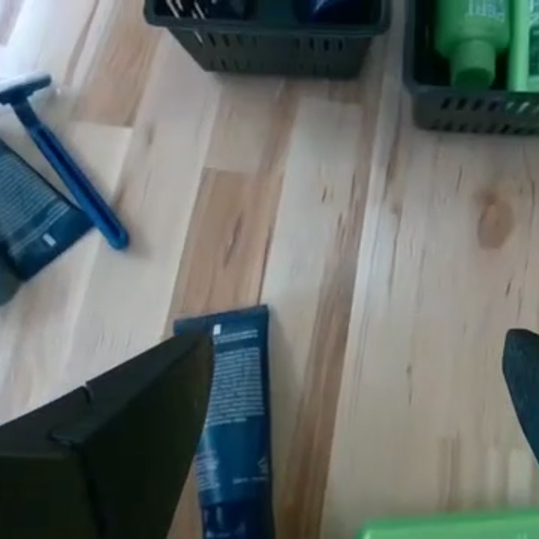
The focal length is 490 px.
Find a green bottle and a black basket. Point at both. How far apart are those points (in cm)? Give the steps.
Green bottle: pixel (481, 30), depth ~ 24.3 cm
Black basket: pixel (268, 44), depth ~ 23.1 cm
Offset in the image plane ~ 10.7 cm
Depth offset = 24.3 - 23.1 = 1.2 cm
Distance = sqrt(offset in the image plane**2 + depth offset**2) = sqrt(10.7**2 + 1.2**2) = 10.8 cm
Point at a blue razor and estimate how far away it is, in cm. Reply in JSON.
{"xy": [11, 92], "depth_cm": 25.5}
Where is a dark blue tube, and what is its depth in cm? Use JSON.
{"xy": [234, 478], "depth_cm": 19.2}
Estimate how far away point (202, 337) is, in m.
0.101
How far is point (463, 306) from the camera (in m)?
0.233
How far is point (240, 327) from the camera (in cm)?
22.7
